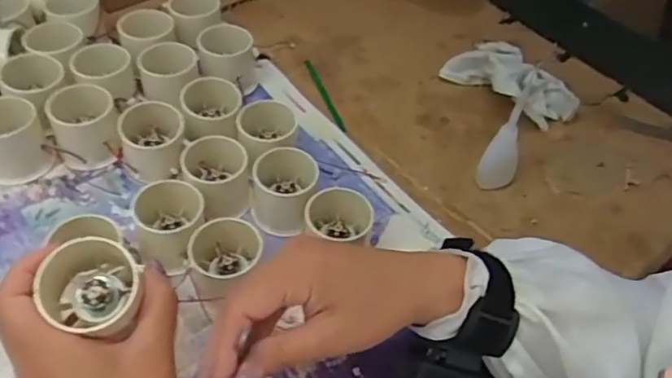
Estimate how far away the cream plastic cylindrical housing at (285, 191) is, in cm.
50.0
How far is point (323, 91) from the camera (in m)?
0.612
